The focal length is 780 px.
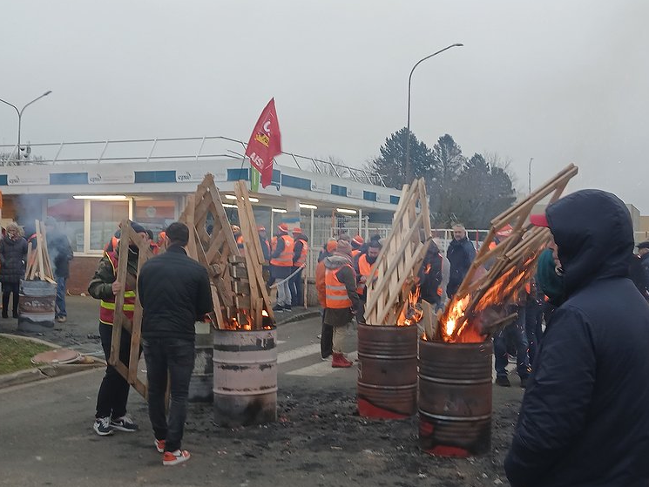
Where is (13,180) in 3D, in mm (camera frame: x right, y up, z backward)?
(-8964, 1806, -22598)

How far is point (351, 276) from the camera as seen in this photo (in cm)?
1088

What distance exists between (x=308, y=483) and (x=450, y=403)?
144cm

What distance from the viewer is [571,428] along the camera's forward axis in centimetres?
262

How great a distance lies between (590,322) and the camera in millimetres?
2615

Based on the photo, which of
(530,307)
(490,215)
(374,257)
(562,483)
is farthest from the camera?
(490,215)

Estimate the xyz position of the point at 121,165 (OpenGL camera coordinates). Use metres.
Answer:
(-5.46, 2.11, -21.09)

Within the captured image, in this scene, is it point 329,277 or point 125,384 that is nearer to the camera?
point 125,384

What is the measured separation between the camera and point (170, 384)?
267 inches

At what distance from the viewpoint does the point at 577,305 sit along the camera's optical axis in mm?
2665

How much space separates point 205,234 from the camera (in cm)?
869

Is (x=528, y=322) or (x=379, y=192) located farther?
(x=379, y=192)

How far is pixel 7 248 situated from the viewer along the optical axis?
46.5 feet

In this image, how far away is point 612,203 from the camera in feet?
9.06

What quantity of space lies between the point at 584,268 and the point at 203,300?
4476 mm

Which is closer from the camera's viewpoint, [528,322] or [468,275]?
[468,275]

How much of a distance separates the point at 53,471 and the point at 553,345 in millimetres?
4904

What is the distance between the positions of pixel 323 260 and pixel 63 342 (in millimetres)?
4583

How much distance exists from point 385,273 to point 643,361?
563cm

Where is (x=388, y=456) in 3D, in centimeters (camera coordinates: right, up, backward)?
(56, -184, -673)

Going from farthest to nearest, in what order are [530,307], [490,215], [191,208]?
[490,215] > [530,307] > [191,208]

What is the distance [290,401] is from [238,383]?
5.08ft

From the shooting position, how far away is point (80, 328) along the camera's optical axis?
14.4m
